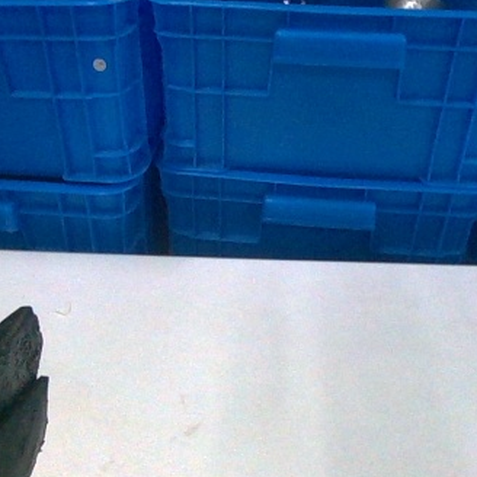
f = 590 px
In the photo, the blue box at <352, 87> is found to the right of the gripper.
Ignoring sideways offset, the blue box at <352, 87> is ahead of the fingertips along the approach axis by 390 millimetres.
